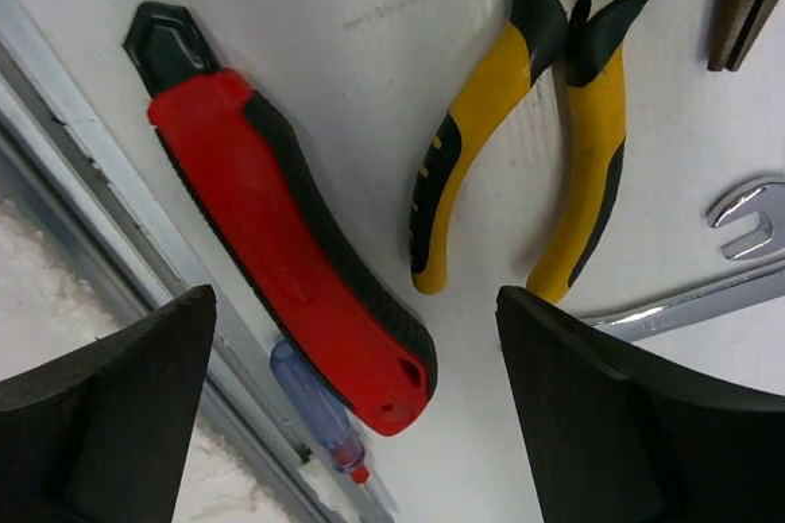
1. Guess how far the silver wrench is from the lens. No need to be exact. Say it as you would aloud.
eighteen centimetres
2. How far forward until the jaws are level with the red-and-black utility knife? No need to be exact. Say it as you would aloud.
one centimetre
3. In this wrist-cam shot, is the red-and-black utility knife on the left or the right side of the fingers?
left
